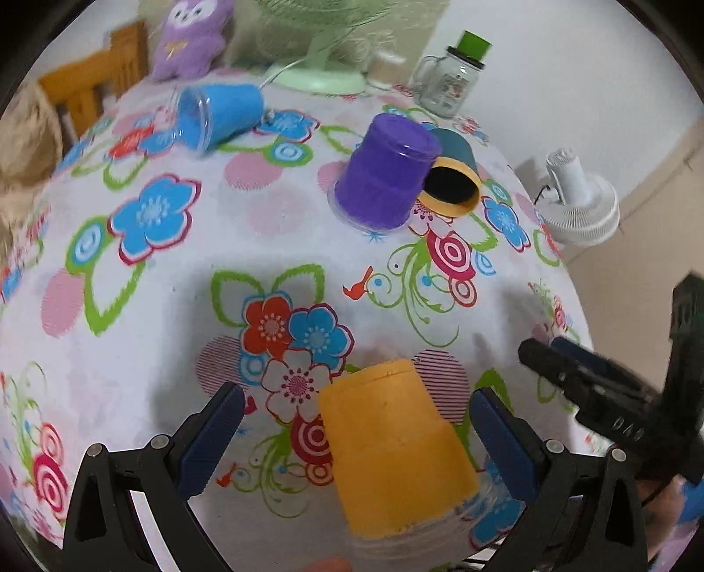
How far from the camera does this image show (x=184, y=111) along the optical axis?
0.175 m

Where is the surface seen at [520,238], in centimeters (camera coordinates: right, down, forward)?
(20.6, -8.6, 28.3)

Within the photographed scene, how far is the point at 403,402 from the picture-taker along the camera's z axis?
105mm

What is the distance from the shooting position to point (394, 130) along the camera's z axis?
0.150 m

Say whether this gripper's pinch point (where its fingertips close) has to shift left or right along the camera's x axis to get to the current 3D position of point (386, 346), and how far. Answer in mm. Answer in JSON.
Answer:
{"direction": "right", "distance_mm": 21}

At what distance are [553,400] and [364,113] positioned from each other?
0.417 meters

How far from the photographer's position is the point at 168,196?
0.172m

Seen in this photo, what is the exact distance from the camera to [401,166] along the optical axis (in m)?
0.159

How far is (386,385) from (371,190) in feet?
0.440

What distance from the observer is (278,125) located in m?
0.246

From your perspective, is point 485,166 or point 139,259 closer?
point 139,259

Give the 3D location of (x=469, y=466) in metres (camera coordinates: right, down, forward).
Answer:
(0.049, 0.068, 0.094)

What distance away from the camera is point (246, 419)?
0.132 meters

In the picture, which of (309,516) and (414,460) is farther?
(309,516)

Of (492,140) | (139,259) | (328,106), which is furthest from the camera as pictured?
(492,140)

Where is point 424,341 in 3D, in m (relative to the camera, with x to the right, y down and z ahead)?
(0.049, 0.024, 0.184)

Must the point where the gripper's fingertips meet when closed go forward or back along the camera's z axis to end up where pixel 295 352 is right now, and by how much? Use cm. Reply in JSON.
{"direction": "forward", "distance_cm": 2.6}

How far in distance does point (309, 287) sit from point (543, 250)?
31.6 cm

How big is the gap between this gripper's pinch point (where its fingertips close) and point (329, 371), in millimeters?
31

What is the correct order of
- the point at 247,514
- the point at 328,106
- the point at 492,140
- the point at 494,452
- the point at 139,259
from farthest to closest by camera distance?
the point at 492,140
the point at 328,106
the point at 139,259
the point at 247,514
the point at 494,452

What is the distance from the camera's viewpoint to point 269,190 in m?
0.201

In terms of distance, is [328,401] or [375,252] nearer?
[328,401]

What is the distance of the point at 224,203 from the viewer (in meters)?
0.184

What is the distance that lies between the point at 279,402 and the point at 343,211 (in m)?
0.147

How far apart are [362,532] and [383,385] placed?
0.212 feet

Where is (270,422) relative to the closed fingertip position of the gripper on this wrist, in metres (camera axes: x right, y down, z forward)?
(-0.047, 0.029, 0.005)

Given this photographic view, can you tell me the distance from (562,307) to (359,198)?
27.5 cm
